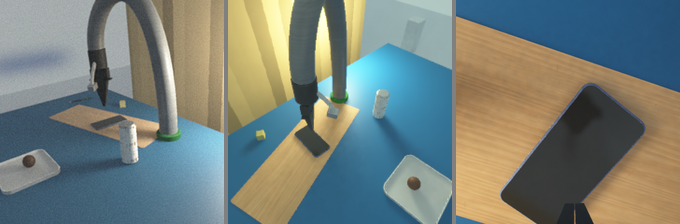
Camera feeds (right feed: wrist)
- Please estimate the fingertips' distance from the phone. Report lengths in cm. No need to be exact. Say it as you would aloud.
- eight centimetres
